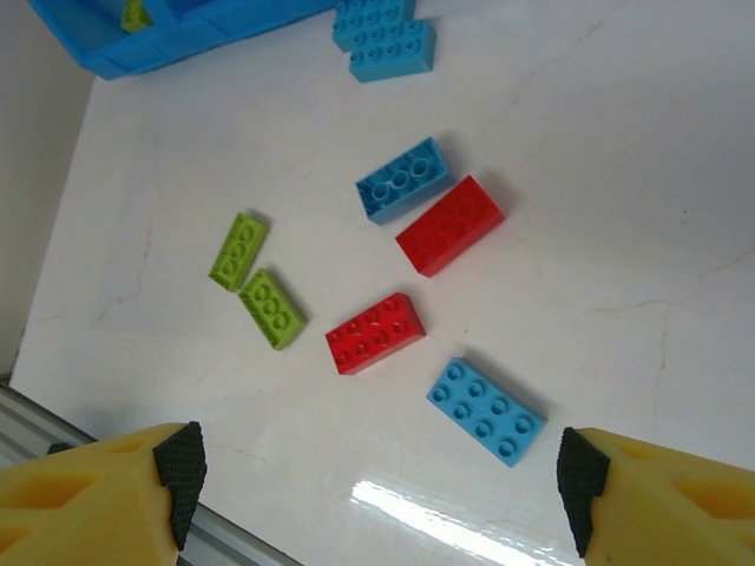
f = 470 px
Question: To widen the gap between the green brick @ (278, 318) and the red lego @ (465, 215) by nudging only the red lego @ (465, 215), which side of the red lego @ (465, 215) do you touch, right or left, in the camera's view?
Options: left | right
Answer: left

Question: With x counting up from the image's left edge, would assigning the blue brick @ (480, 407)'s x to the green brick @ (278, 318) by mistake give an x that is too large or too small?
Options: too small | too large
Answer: too large

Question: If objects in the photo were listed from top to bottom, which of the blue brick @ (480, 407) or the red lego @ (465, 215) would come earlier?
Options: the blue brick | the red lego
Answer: the red lego

